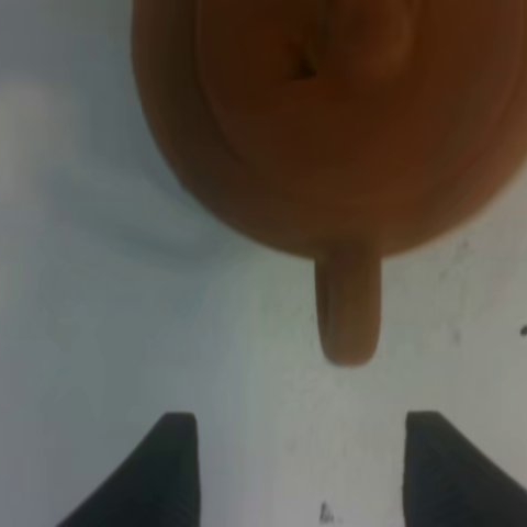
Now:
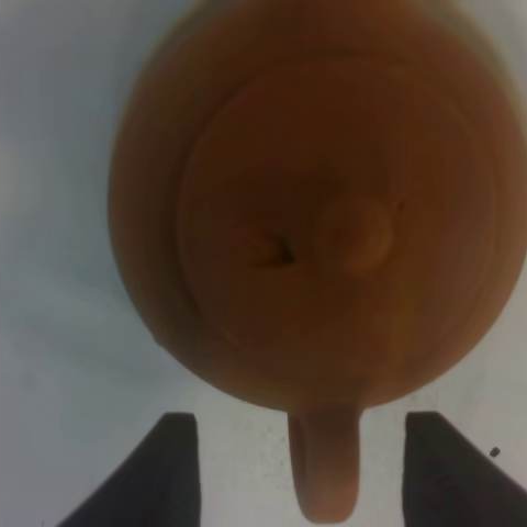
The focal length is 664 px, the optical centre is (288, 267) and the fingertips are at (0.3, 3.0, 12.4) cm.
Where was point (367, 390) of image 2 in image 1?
[388, 224]
